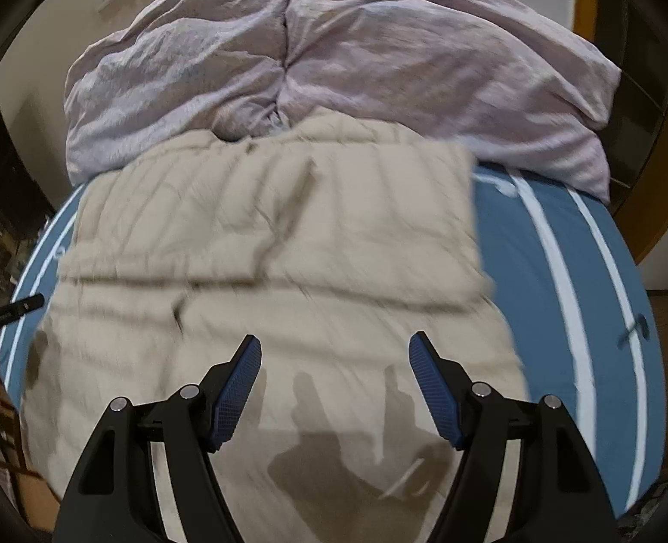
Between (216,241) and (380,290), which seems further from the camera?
(216,241)

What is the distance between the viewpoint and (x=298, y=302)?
17.9 centimetres

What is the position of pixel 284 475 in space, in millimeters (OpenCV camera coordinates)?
(-28, 115, 115)

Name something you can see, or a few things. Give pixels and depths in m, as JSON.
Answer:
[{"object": "crumpled pale pink duvet", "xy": [379, 76], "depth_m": 0.270}, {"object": "beige quilted garment", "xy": [267, 256], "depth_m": 0.207}]

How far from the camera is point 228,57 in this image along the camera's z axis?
0.280 m

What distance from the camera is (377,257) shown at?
19.9cm

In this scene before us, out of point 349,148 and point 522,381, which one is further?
point 349,148

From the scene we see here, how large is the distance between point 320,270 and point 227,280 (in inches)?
2.89

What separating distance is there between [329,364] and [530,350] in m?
0.170

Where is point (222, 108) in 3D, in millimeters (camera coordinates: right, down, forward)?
(-174, -254, 330)

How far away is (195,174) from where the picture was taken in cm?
23.6

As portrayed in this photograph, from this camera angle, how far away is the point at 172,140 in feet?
1.071

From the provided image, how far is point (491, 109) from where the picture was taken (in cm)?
24.9

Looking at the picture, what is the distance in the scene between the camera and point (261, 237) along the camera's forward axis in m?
0.212

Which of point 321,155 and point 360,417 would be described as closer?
point 360,417

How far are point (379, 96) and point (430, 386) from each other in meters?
0.342

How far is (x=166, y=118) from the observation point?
1.125 ft

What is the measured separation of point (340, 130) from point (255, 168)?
0.137m
